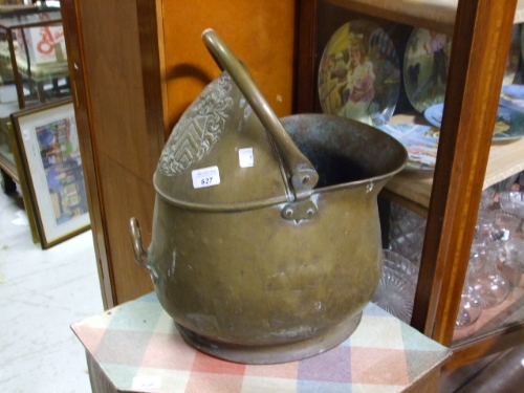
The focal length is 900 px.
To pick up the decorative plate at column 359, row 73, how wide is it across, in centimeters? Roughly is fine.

about 20 cm

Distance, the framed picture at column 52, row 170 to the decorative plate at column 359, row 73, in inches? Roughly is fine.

about 64 in

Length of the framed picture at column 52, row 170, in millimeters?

about 467 mm

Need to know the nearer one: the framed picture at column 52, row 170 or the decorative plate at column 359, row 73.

the decorative plate

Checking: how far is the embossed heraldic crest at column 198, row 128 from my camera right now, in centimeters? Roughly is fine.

about 140 cm

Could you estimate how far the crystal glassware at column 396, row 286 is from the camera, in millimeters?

about 1761 mm

